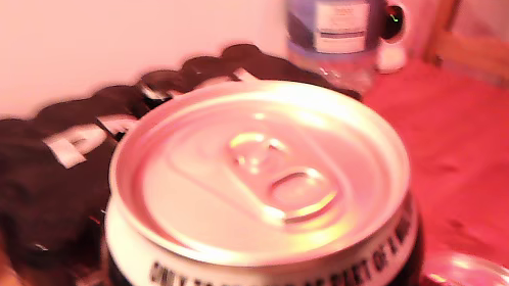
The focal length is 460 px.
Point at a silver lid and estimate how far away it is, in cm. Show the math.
Pixel: (265, 173)
Opposite edges: (110, 178), (409, 169)
Span in pixels = √((409 − 110)² + (178 − 169)²) = 299 px
True span ≈ 5.1 cm
Depth = focal length × true span ÷ span in pixels = 460 × 5.1 ÷ 299 = 7.8 cm
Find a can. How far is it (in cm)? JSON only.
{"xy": [263, 249], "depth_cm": 6.9}
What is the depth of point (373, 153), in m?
0.09
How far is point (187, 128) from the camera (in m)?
0.09
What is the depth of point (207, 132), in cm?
9.1
